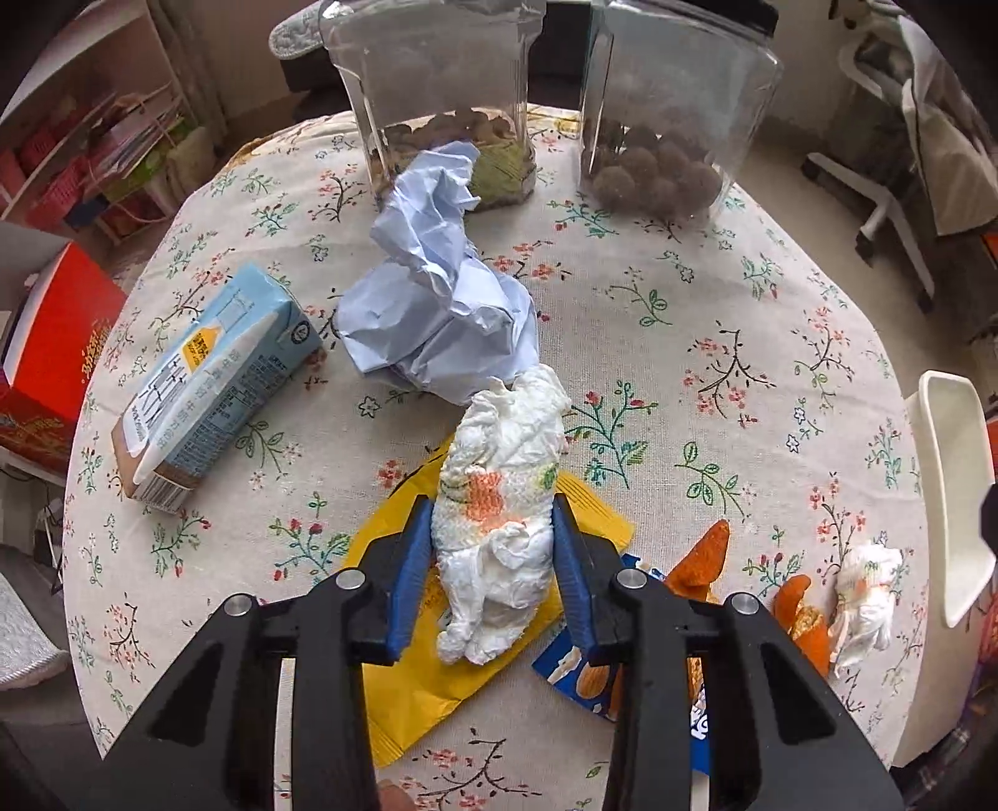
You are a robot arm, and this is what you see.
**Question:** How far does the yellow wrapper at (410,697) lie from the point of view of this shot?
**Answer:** 4.1 in

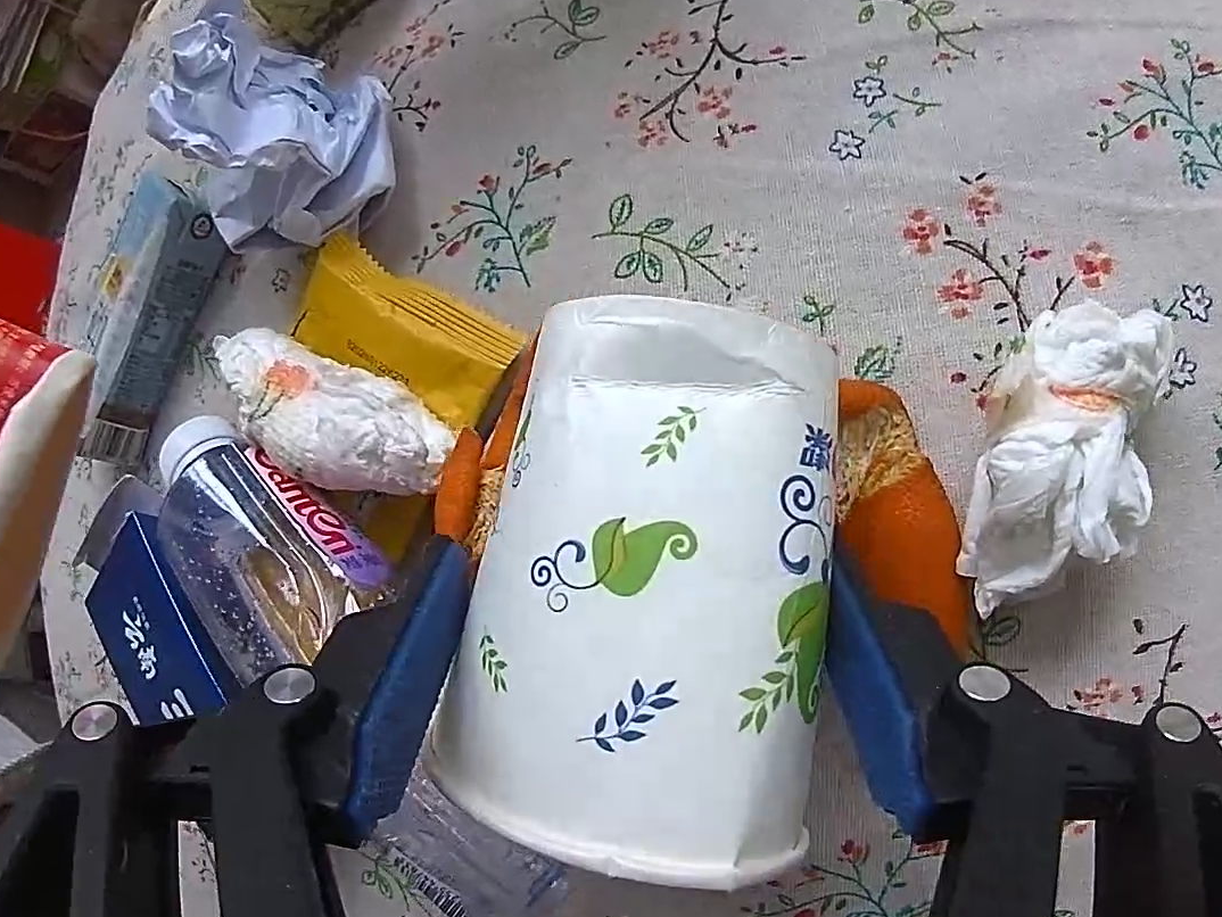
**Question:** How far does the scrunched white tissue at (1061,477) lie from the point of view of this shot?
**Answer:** 4.2 in

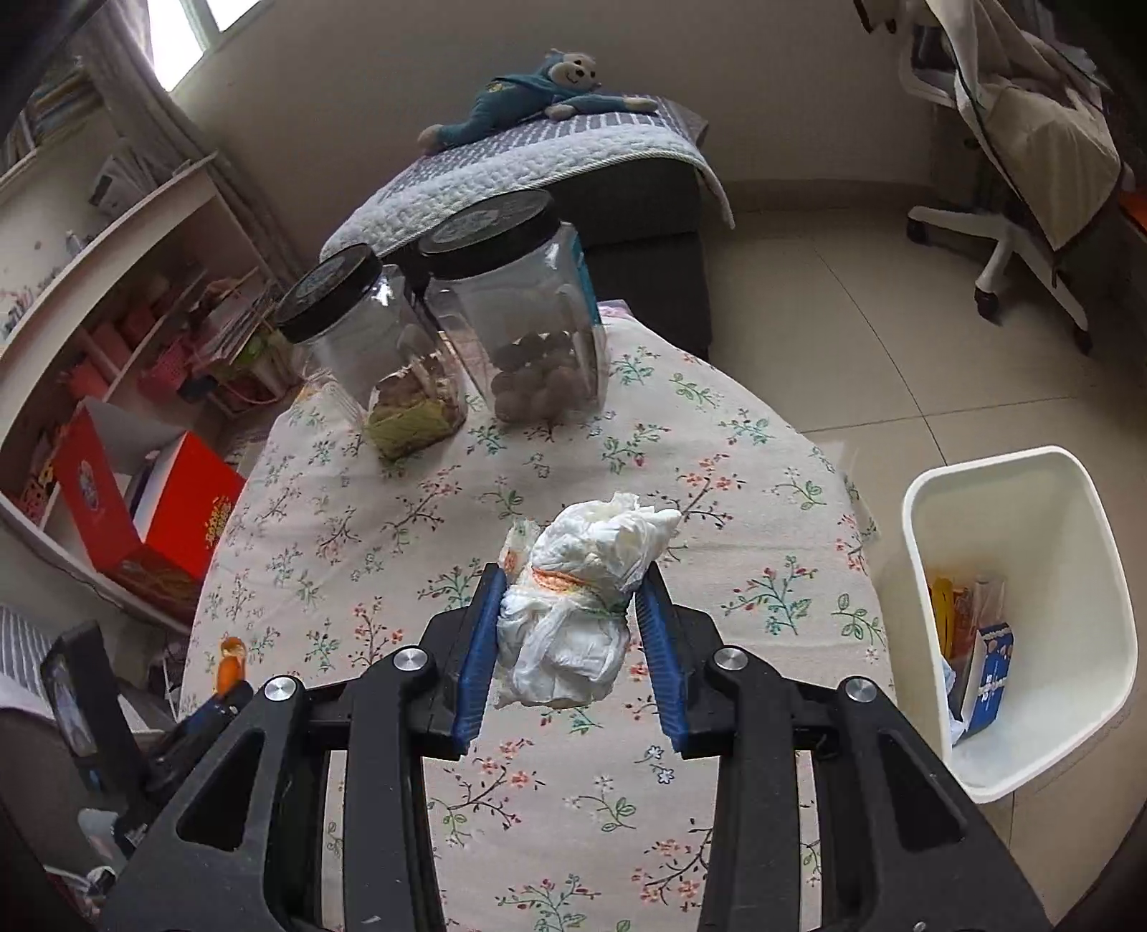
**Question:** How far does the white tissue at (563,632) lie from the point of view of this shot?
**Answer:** 3.9 in

